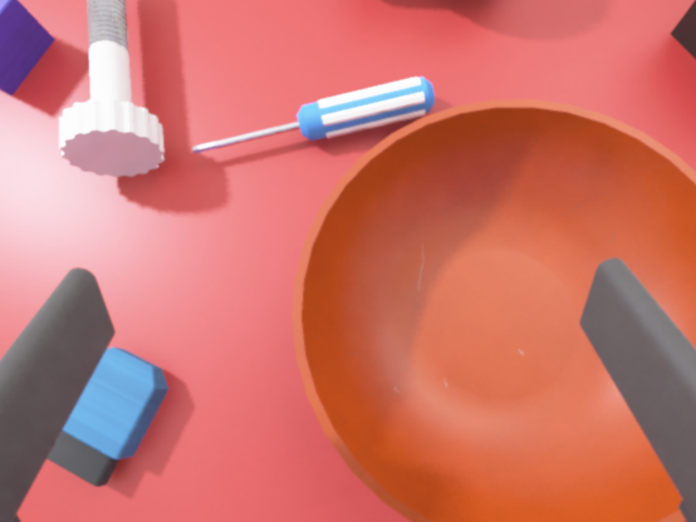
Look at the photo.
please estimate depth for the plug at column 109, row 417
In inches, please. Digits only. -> 7.3
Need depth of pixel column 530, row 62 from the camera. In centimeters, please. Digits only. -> 22.3
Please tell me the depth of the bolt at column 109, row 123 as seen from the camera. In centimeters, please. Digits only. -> 19.1
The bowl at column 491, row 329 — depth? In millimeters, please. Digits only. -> 190
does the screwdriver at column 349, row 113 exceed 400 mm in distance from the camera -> No.
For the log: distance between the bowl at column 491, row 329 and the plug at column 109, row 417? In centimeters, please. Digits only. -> 14.5
